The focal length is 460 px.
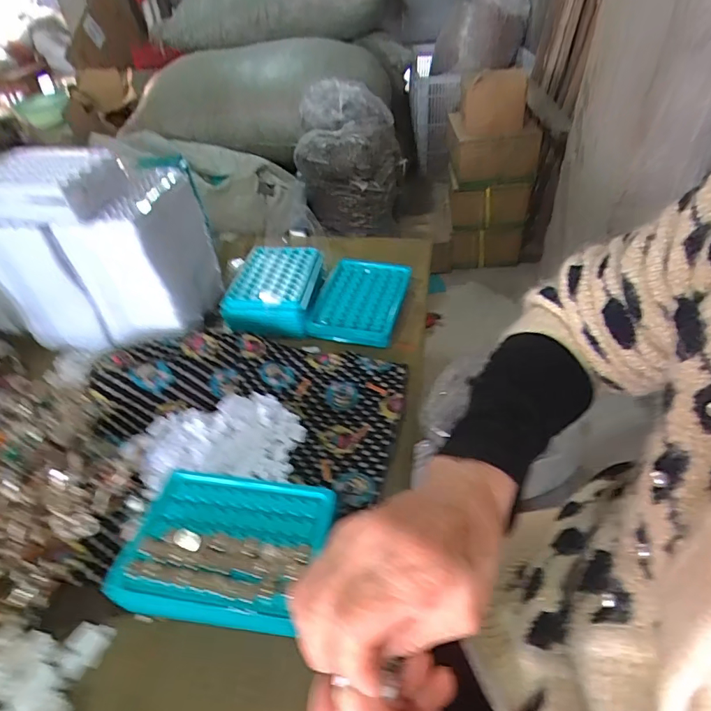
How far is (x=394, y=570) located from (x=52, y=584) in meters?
0.28

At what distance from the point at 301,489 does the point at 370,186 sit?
160.9 centimetres

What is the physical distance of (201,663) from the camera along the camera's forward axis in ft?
0.98

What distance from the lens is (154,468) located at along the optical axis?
1.317ft

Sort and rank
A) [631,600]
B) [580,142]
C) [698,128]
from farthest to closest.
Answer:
1. [580,142]
2. [698,128]
3. [631,600]

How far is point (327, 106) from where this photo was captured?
1713 millimetres

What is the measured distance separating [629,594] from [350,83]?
6.279 ft

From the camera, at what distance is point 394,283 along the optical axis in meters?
0.57

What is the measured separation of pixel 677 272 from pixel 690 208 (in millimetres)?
36

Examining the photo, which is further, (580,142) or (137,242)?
(580,142)

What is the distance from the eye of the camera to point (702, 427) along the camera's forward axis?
0.22 metres

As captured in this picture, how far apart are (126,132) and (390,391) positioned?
193.7 centimetres

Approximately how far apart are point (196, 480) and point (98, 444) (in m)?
0.13

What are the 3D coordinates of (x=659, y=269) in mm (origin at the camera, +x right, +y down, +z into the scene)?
(179, -51, 274)

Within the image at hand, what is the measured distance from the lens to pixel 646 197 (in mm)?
1167

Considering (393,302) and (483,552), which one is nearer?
(483,552)

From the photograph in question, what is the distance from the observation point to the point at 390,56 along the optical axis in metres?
2.45

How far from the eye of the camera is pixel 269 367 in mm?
478

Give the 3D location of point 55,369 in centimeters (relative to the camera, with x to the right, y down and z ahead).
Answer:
(-33.6, 1.5, 52.0)

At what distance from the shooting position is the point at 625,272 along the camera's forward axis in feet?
0.98

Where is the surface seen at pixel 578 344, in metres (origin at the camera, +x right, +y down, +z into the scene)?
(0.163, -0.008, 0.340)

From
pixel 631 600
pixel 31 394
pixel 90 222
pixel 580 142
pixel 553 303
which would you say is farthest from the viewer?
pixel 580 142

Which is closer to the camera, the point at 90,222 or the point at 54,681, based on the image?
the point at 54,681
